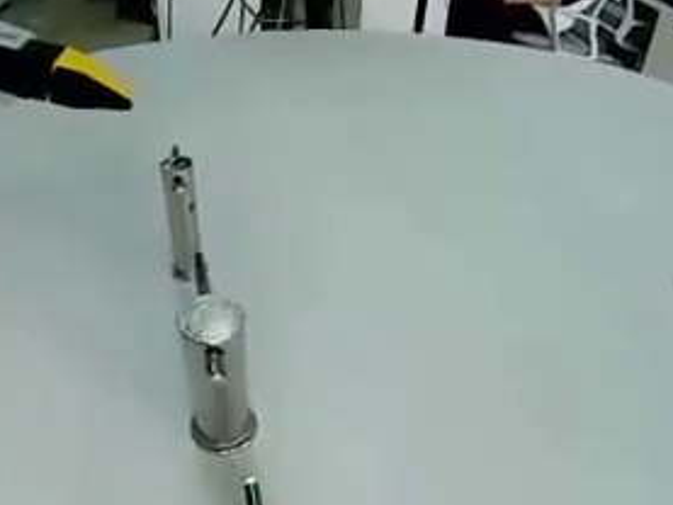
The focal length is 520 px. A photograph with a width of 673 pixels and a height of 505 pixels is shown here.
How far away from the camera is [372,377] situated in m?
0.21

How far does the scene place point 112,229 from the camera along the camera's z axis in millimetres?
271

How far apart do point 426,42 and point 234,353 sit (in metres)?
0.55

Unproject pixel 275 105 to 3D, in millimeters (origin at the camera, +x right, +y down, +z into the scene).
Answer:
(-45, -119, 403)

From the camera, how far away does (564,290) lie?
276 mm

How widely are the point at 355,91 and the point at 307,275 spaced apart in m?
0.24

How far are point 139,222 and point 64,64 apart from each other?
0.10 meters

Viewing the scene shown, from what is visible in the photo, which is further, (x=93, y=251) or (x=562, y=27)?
(x=562, y=27)

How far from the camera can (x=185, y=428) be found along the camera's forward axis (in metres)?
0.18

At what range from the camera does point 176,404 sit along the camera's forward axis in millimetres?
193

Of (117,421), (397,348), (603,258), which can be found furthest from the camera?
(603,258)

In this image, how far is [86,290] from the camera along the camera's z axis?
23.4 cm

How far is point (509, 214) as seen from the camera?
32.3 cm

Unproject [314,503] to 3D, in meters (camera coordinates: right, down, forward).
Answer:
(-0.006, 0.089, 0.169)

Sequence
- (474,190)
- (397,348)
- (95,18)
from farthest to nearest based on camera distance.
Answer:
(95,18) > (474,190) > (397,348)

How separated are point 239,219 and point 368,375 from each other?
0.12m

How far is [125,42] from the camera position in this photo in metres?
2.62

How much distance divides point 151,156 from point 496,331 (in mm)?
243

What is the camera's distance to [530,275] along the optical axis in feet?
0.92

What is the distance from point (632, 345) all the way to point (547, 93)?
36.2 cm

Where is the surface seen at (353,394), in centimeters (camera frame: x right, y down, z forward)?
(0.8, 5.8, 20.7)

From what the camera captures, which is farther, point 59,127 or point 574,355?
point 59,127

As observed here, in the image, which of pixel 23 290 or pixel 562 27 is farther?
pixel 562 27
